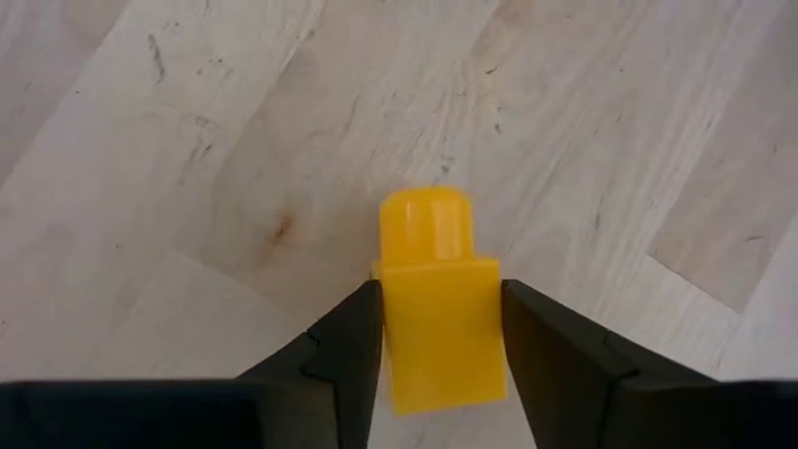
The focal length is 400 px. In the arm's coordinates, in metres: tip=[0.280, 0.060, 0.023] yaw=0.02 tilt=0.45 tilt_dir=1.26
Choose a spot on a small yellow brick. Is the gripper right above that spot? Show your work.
Small yellow brick: at (435, 311)
Going straight down, the gripper lands at: (440, 294)
Error right in the image ~ -0.002 m
Error up in the image ~ -0.004 m
Image right, in the arm's axes = (cos(yaw), sin(yaw)) = (cos(0.02), sin(0.02)) = (1.000, 0.020)
Image up, in the arm's axes = (-sin(yaw), cos(yaw)) = (-0.020, 1.000)
Move = error right * image right + error up * image up = -0.002 * (1.000, 0.020) + (-0.004) * (-0.020, 1.000) = (-0.002, -0.004) m
Target = tip + move = (0.280, 0.060) + (-0.002, -0.004) = (0.278, 0.056) m
Distance to move = sqrt((-0.002)**2 + (-0.004)**2) = 0.004 m
Lined up (within 0.02 m)? 0.004 < 0.02, so yes
